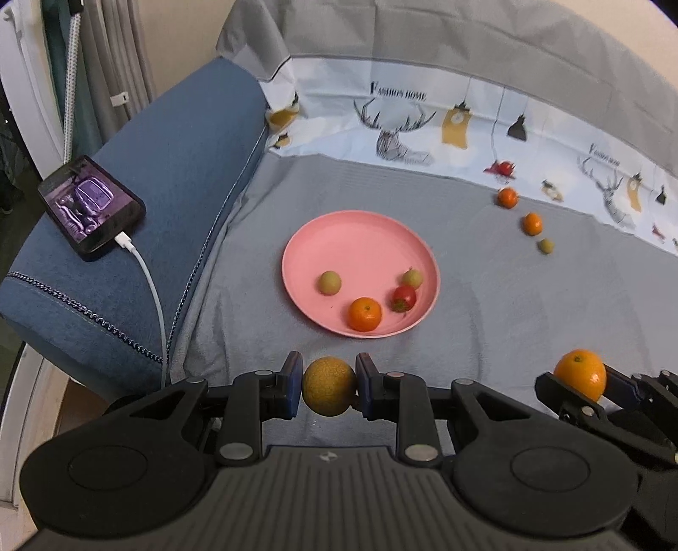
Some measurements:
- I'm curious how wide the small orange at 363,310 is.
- Close to 3.8 cm.
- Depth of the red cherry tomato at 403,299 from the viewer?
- About 37.0 cm from the camera.
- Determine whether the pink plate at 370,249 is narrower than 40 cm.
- Yes.
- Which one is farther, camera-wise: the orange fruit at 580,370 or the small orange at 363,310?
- The small orange, by depth.
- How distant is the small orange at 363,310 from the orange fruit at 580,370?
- roughly 24.0 cm
